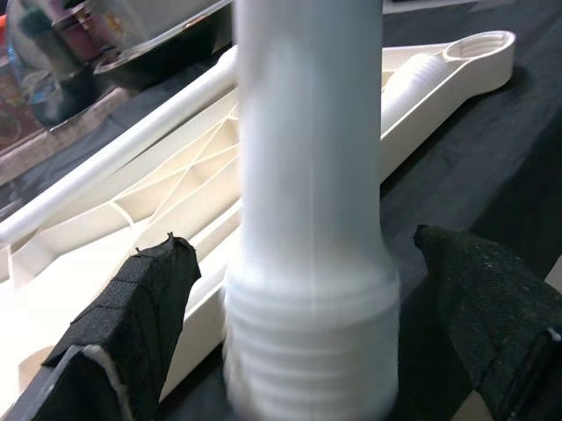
The spot at <65, 267> closer than 0.8 meters to the lens? Yes or no? Answer: yes
Between the spot at <57, 252> and the spot at <270, 87>, how far is it? Answer: 0.365 meters
What's the distance to the spot at <41, 37> from the camera position? Answer: 0.940 meters
I need to know: is the spot at <306, 209> over 0.14 meters from the camera? Yes or no? Answer: no
The spot at <471, 218> closer than 0.1 meters to the lens? Yes or no? Answer: no
Answer this for the image: the spot at <57, 252> closer to the camera than the spot at <327, 205>? Yes or no? Answer: no
